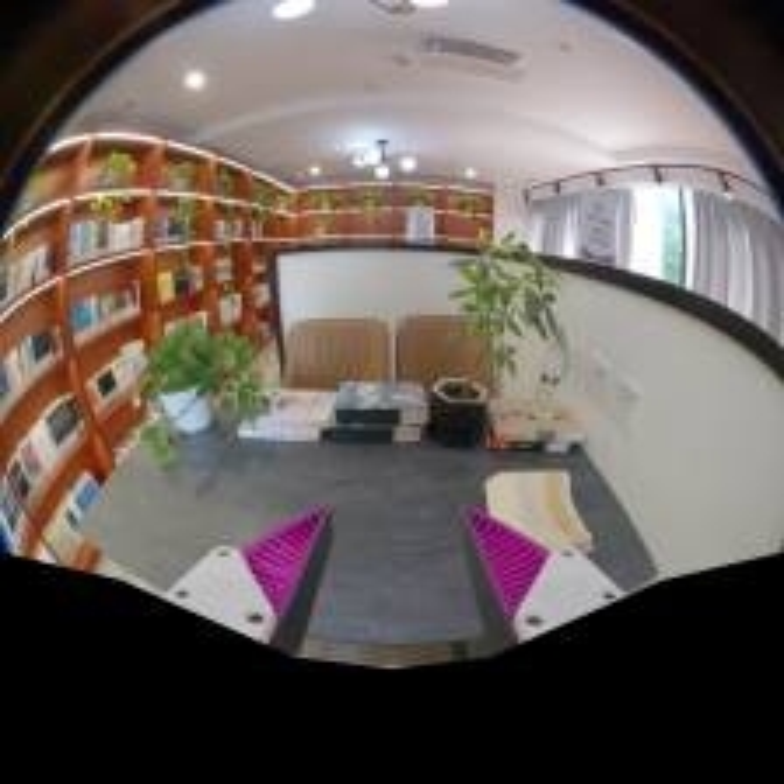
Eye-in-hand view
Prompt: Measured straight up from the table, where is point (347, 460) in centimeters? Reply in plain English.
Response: It's 0.0 centimetres up.

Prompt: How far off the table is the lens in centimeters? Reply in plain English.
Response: The camera is at 42.6 centimetres.

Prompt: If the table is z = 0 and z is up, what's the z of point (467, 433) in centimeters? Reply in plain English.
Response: It's 3.5 centimetres up.

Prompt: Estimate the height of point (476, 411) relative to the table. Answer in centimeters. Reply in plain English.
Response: It's 9.0 centimetres up.

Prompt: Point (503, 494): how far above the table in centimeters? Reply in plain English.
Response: It's 4.4 centimetres up.

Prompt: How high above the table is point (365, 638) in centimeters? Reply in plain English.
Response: It's 0.0 centimetres up.

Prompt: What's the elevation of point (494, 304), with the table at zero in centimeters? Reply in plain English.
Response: It's 31.0 centimetres up.

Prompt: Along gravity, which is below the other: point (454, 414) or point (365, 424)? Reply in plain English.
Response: Point (365, 424) is lower.

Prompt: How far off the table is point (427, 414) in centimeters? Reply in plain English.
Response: Its height is 6.7 centimetres.

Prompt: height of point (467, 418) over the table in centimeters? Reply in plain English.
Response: It's 7.6 centimetres up.

